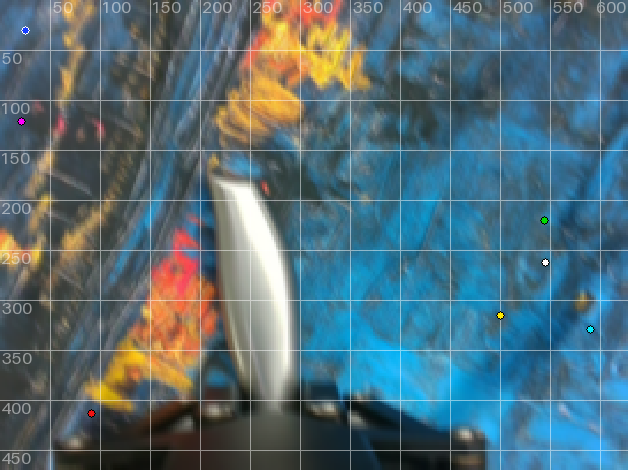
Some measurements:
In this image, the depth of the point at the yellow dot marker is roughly two hundred sixty-four millimetres.
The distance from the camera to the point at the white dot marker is two hundred sixty-five millimetres.
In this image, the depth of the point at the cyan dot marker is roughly two hundred sixty-eight millimetres.
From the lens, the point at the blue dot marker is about two hundred fifty-four millimetres away.
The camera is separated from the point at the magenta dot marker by two hundred fifty-four millimetres.
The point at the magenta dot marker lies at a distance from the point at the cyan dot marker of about two hundred sixty-six millimetres.
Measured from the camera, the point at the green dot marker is two hundred sixty-five millimetres away.
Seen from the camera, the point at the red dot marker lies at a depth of two hundred fifty-seven millimetres.
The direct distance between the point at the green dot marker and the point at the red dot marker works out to two hundred sixteen millimetres.
